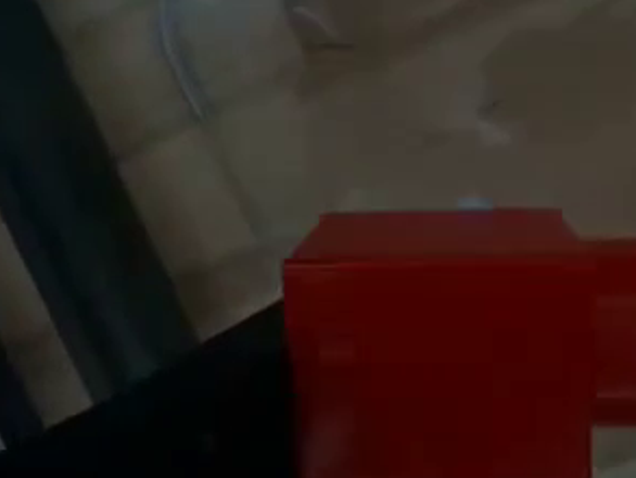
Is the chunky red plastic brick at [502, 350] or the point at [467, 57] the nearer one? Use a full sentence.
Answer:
The chunky red plastic brick at [502, 350] and the point at [467, 57] differ in depth, and the closer of them is the chunky red plastic brick at [502, 350].
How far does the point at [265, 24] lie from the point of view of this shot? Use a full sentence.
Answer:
Measured from the camera, the point at [265, 24] is 175 mm away.
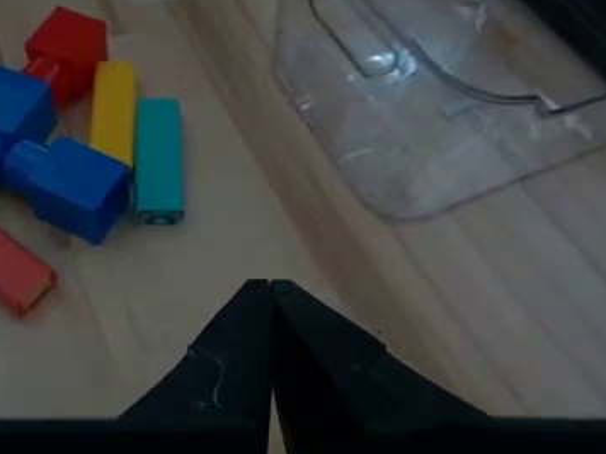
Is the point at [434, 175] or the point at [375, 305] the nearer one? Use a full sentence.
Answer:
The point at [434, 175] and the point at [375, 305] differ in depth, and the closer of them is the point at [375, 305].
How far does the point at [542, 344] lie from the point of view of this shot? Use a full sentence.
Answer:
Measured from the camera, the point at [542, 344] is 295 mm away.
